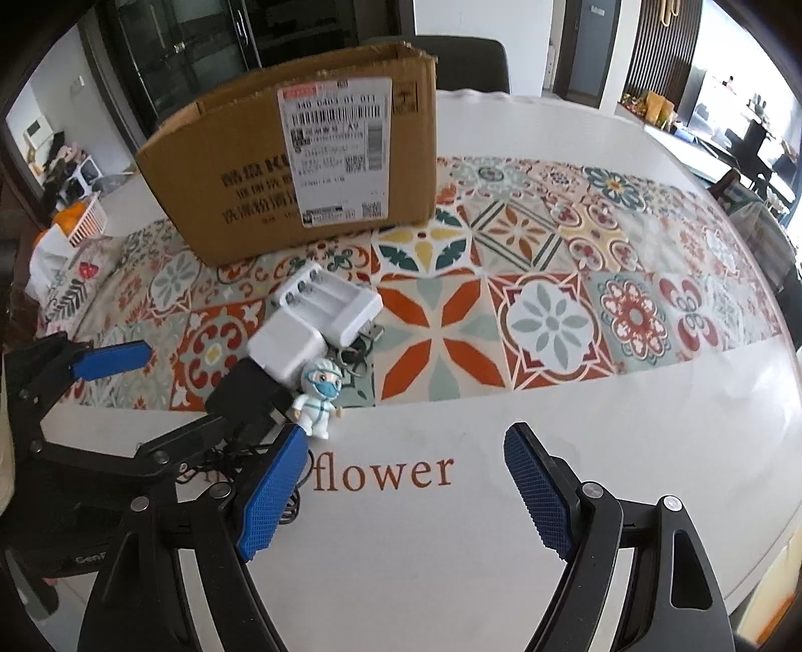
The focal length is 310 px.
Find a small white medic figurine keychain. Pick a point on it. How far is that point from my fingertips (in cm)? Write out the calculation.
Where the fingertips would meet: at (407, 430), depth: about 12.9 cm
Small white medic figurine keychain: at (321, 376), depth: about 18.6 cm
Ahead = object depth - fingertip depth = 18.6 - 12.9 = 5.7 cm
Right of the fingertips: about -5.3 cm
Down from the fingertips: about -1.7 cm
Total distance = sqrt(ahead^2 + right^2 + down^2) = sqrt(5.7^2 + (-5.3)^2 + (-1.7)^2) = 8.0 cm
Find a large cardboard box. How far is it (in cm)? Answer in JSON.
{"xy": [218, 166], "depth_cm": 17.1}
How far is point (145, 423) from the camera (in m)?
0.202
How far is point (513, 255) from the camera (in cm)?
25.2
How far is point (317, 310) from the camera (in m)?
0.224
